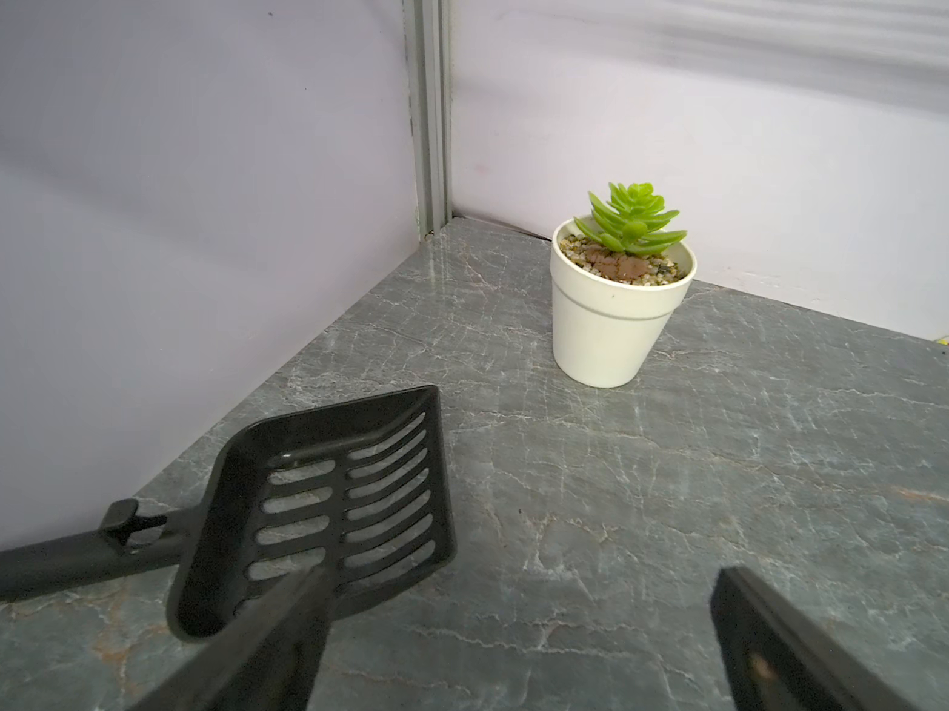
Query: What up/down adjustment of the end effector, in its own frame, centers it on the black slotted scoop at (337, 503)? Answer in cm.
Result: 7.3 centimetres down.
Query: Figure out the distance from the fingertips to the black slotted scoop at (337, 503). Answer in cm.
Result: ~15.3 centimetres.
